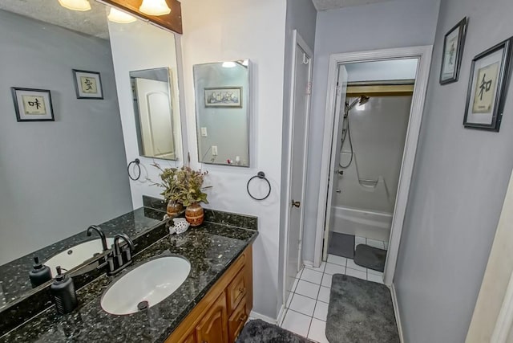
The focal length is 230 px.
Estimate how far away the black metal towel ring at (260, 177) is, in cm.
152.5
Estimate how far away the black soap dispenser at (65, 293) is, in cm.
90.7
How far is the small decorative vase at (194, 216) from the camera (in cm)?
162.1
